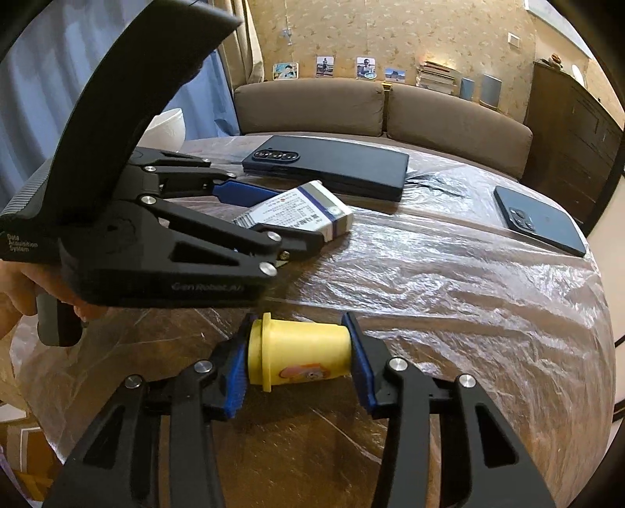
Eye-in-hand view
For this photo, is point <421, 406> or the brown sofa at <383, 106> closer to the camera? Answer in a sentence. Answer: Comparing point <421, 406> and the brown sofa at <383, 106>, the smaller distance from the camera belongs to point <421, 406>.
Say which is nearer to the lens: point <206, 135> or point <292, 271>. Answer in a sentence. Answer: Between point <206, 135> and point <292, 271>, the one that comes first in depth is point <292, 271>.
farther from camera: point <374, 137> or point <354, 245>? Answer in a sentence. Answer: Of the two, point <374, 137> and point <354, 245>, the farther is point <374, 137>.
Quick one: depth of point <450, 144>? Answer in a sentence. Answer: The z-distance from the camera to point <450, 144> is 101.8 centimeters.
